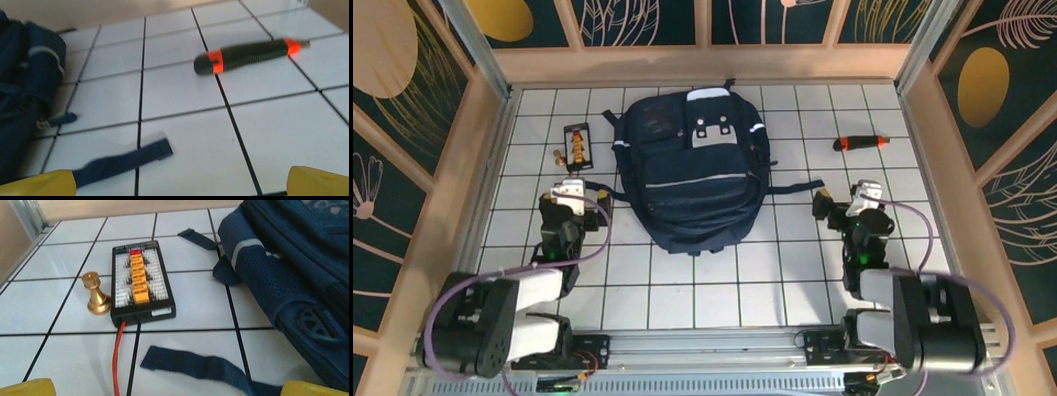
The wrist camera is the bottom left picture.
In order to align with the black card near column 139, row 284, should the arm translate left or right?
left
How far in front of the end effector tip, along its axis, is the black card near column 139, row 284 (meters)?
0.168 meters
